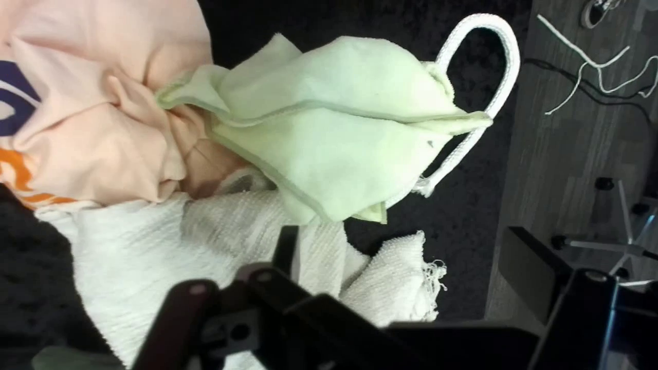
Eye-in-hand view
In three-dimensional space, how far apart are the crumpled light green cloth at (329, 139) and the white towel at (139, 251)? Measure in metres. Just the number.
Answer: 0.135
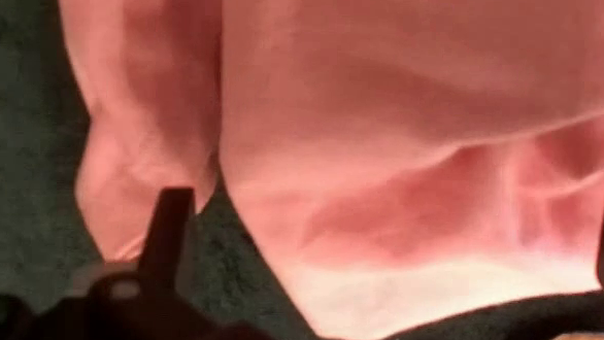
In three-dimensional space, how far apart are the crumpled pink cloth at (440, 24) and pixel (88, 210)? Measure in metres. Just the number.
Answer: 0.102
